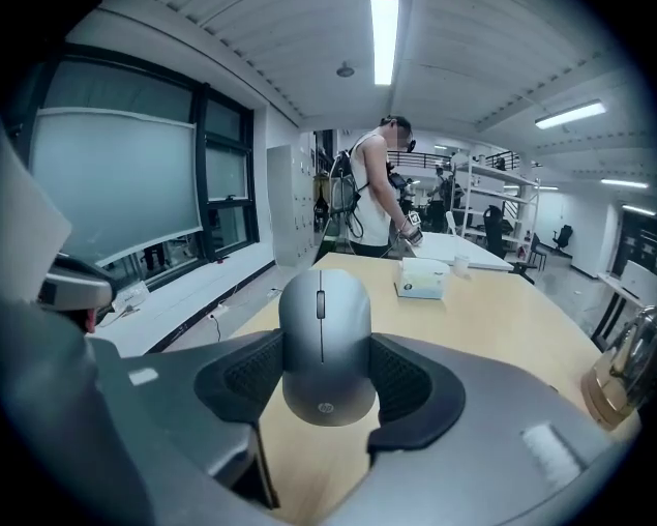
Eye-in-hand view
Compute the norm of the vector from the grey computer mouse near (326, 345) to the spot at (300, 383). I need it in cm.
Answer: 3.3cm.
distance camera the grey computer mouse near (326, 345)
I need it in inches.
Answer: 3.3in.
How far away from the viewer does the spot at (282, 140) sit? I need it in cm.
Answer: 227.0cm.
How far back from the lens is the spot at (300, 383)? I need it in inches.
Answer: 3.3in.
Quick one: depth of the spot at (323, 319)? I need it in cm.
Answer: 8.8cm.
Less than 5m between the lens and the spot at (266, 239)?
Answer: Yes.
